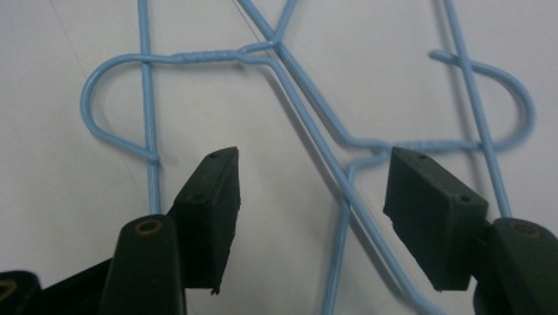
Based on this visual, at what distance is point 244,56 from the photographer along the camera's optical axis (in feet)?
0.549

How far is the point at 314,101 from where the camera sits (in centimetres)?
16.2

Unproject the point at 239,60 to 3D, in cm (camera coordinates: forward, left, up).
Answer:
(16.8, 2.2, 5.3)

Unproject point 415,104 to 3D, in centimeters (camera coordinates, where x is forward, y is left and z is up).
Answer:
(16.1, -7.2, 2.8)

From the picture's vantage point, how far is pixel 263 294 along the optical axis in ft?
0.460

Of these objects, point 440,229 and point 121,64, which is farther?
point 121,64

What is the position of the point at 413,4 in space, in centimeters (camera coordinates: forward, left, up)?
(17.6, -7.8, 8.9)

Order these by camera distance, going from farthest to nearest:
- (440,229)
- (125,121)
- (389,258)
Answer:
(125,121) > (389,258) > (440,229)

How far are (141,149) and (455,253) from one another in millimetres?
142

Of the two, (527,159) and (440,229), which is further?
(527,159)

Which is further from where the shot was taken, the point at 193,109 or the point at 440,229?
the point at 193,109

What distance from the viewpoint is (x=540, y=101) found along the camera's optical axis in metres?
0.160

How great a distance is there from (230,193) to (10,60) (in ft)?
0.559

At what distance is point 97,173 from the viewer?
15.5 cm

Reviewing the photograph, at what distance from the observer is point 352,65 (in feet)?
0.548

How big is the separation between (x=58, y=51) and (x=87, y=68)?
2.0cm

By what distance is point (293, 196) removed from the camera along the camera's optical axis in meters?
0.151

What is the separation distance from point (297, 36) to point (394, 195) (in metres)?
0.114

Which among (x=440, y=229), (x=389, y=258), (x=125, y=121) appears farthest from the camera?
(x=125, y=121)

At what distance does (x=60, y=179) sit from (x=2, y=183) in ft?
0.093

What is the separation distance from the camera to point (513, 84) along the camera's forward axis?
16.1 centimetres

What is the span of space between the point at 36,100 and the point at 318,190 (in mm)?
157

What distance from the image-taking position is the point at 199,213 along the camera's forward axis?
70 millimetres
